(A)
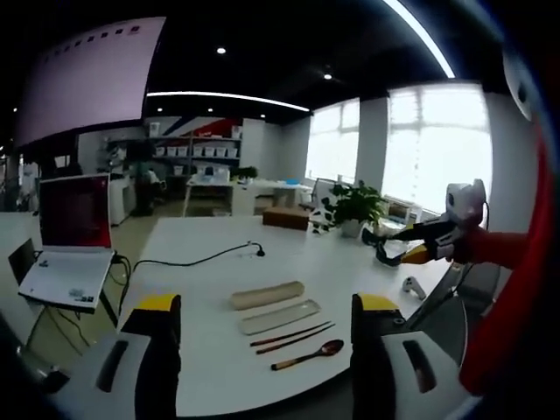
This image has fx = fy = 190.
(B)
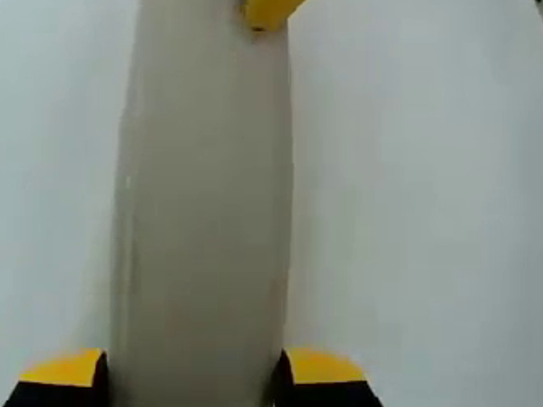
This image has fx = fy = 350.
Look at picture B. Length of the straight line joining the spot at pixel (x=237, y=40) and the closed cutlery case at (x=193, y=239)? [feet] About 0.2 feet
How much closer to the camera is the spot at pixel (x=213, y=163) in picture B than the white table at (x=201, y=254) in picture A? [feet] 2.2 feet
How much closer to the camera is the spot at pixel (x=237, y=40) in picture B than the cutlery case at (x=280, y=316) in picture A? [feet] 1.2 feet
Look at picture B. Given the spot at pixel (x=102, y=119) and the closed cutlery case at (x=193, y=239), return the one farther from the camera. The spot at pixel (x=102, y=119)
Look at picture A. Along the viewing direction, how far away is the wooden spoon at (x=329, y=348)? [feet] About 1.1 feet
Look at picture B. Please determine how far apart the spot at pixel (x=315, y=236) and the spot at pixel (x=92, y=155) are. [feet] About 0.3 feet
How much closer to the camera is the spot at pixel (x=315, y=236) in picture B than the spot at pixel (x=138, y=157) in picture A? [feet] 10.8 feet
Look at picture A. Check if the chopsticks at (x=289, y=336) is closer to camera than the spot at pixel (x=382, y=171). Yep
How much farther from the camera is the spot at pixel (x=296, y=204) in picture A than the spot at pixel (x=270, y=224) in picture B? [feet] 11.9 feet
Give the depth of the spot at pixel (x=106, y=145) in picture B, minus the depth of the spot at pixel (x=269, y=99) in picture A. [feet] -12.8 feet
